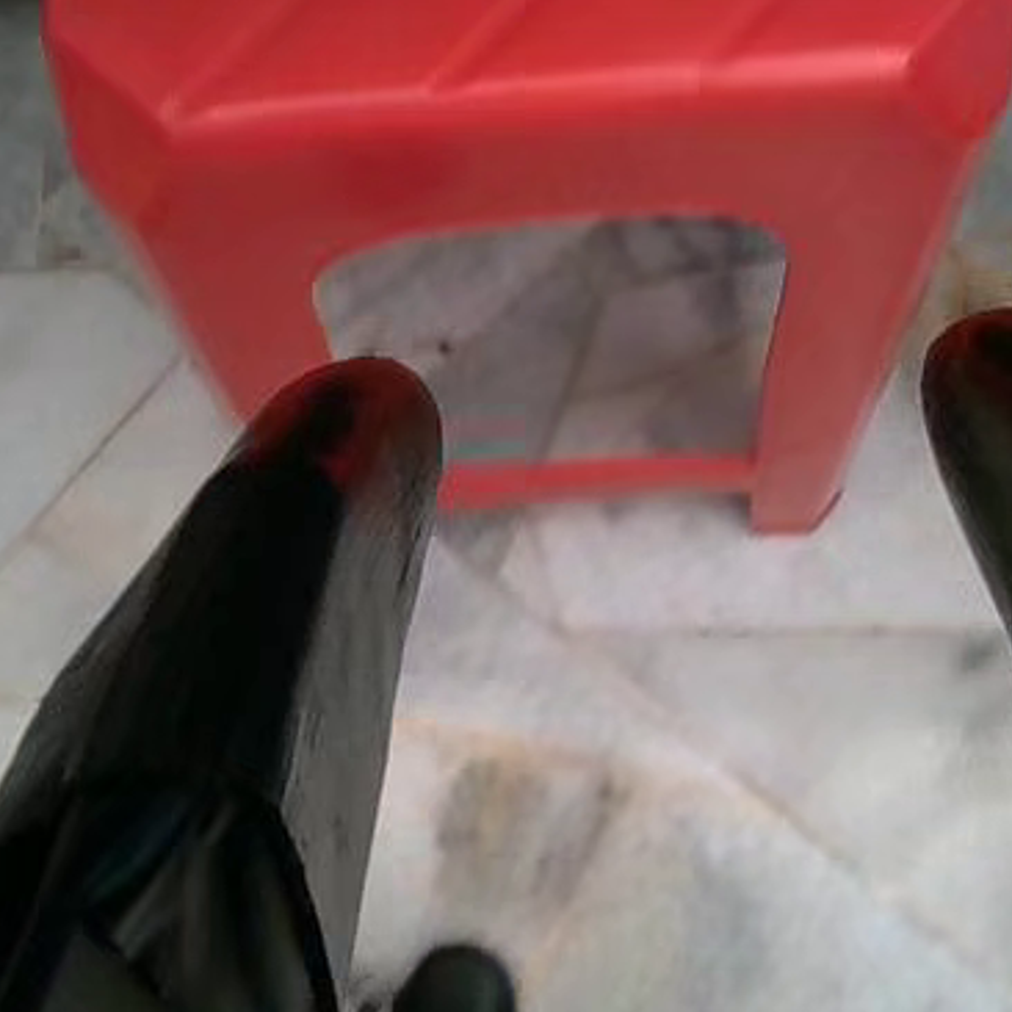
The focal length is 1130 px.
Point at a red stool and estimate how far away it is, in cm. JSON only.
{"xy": [313, 73], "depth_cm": 27.9}
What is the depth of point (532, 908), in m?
0.635
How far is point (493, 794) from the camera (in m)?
0.653
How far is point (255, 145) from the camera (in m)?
0.281
